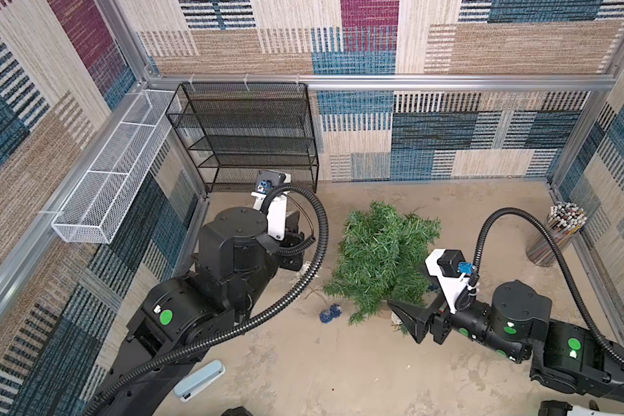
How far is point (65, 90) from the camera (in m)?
0.708
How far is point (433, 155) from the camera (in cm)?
120.3
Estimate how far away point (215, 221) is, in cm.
39.3
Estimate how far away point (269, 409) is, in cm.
80.5
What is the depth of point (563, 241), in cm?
93.9
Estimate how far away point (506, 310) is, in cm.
45.6
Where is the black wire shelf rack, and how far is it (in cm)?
(239, 137), 113.1 cm
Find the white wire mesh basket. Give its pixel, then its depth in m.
(92, 215), 0.709 m
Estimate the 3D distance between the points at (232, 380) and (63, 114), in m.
0.644
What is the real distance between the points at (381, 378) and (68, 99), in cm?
86.4
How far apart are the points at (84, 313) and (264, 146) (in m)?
0.635
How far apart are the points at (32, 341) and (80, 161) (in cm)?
34.2
